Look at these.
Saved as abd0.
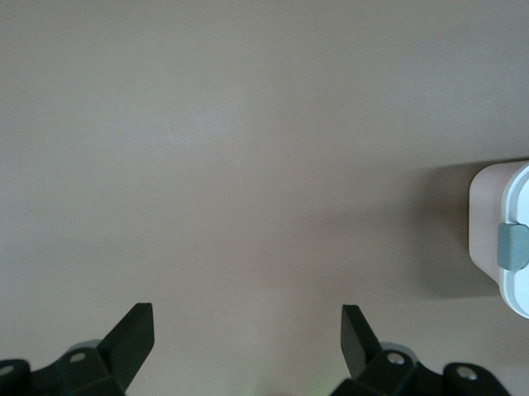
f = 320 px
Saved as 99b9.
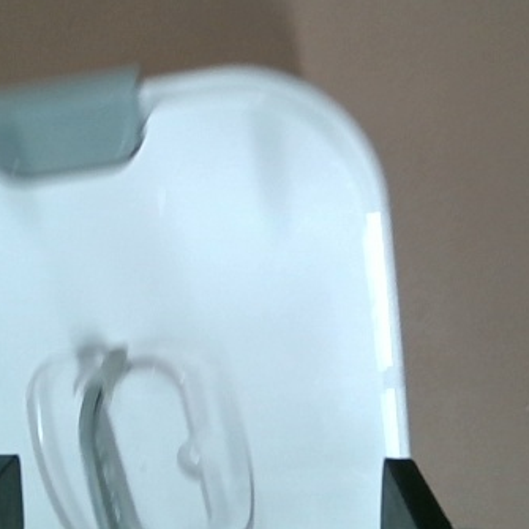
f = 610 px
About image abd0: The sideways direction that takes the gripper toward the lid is right.
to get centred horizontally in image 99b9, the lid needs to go right.
